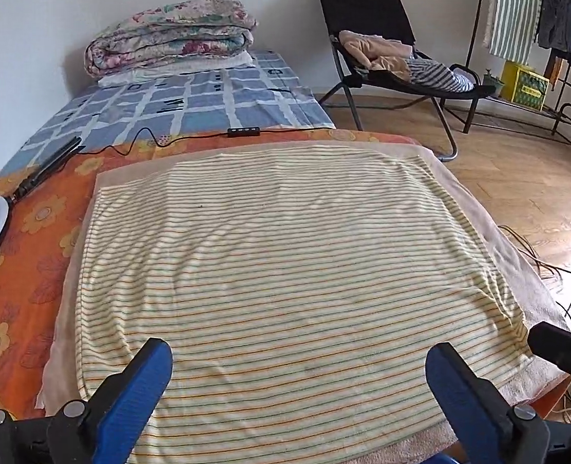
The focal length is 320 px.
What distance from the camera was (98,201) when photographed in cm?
44.6

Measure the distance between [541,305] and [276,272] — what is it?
1.261 ft

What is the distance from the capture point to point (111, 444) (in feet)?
0.205

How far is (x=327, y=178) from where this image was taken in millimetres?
504

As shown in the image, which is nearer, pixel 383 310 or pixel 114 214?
pixel 383 310

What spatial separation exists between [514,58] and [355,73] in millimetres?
1272

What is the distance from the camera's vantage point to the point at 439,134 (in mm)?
1536

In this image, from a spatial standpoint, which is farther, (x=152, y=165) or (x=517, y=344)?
(x=152, y=165)

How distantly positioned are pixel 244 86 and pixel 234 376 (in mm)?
976

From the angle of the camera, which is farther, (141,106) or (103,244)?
(141,106)

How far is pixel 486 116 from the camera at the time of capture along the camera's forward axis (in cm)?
185.8

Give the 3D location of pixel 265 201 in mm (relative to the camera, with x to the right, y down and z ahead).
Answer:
(-29, -44, 451)

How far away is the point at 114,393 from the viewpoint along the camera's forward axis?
7.5cm

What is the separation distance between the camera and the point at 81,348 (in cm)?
26.0

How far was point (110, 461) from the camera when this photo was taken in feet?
0.195

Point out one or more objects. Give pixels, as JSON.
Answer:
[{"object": "bed", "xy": [12, 320]}]

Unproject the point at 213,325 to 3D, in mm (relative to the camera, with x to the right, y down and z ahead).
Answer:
(-73, 93, 304)

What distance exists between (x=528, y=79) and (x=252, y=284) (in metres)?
2.229
